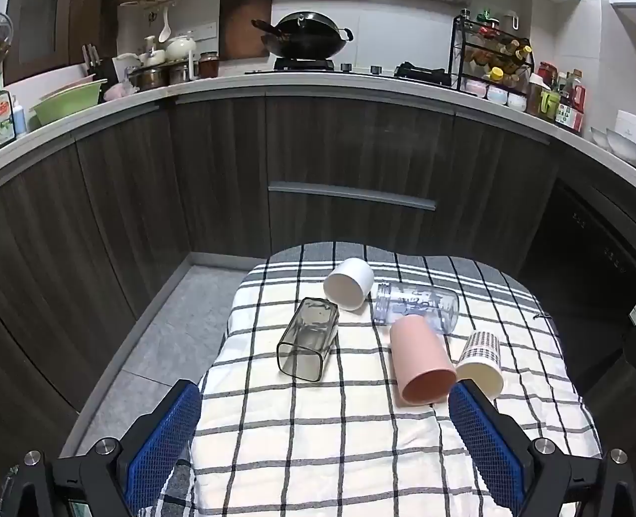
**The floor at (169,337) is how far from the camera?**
101.4 centimeters

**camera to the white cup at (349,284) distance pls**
45.0 centimeters

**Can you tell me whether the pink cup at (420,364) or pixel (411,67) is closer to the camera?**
The pink cup at (420,364)

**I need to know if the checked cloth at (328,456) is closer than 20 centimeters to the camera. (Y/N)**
N

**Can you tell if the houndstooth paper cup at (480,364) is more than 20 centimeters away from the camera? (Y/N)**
Y

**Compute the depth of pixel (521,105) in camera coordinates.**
93.0 centimeters

